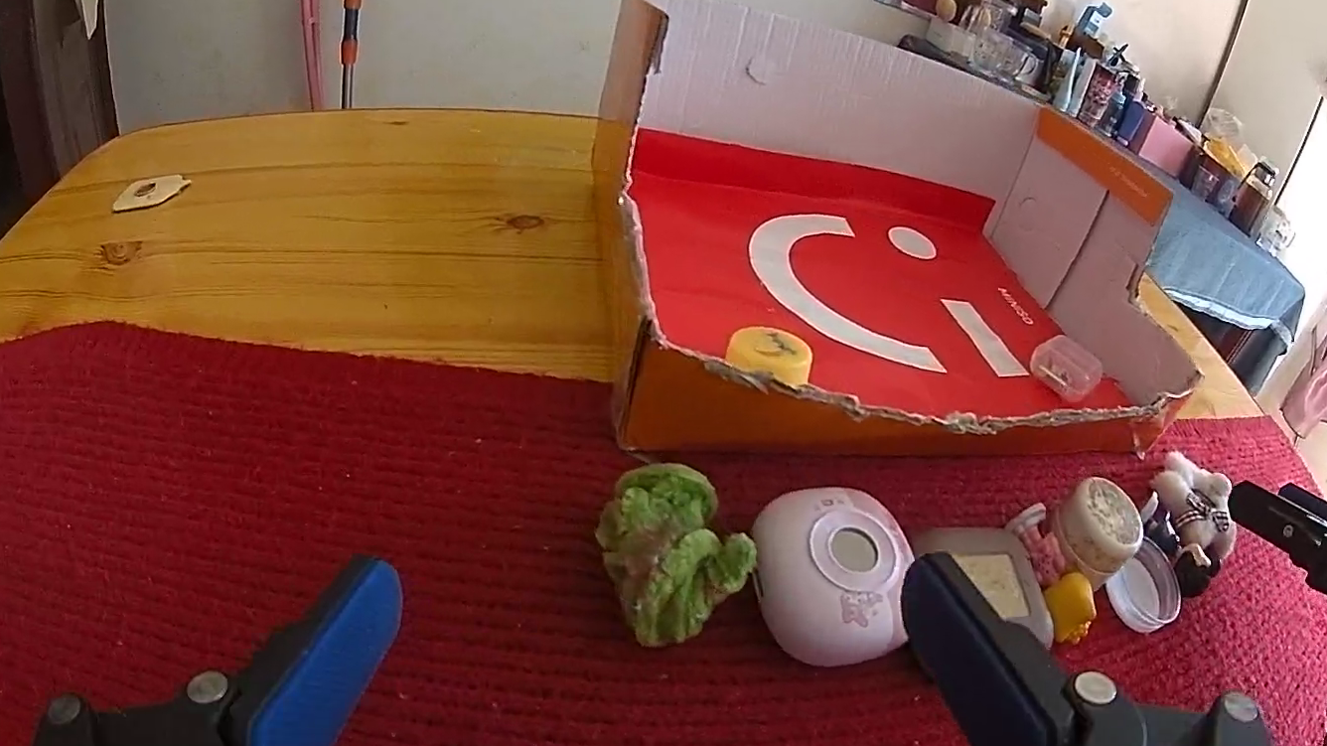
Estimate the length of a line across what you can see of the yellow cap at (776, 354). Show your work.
Physical span ≈ 2.9 cm
Endpoints: (729, 340), (811, 366)
Span in pixels = √((811 - 729)² + (366 - 340)²) = 86 px
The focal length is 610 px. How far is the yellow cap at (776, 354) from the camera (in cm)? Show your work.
Distance = focal length · physical span / span in pixels = 610 · 2.9 / 86 = 20.6 cm
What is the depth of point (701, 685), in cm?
13.8
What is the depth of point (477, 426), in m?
0.184
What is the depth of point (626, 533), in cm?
14.0
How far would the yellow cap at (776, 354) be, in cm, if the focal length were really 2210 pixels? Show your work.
Distance = focal length · physical span / span in pixels = 2210 · 2.9 / 86 = 74.5 cm
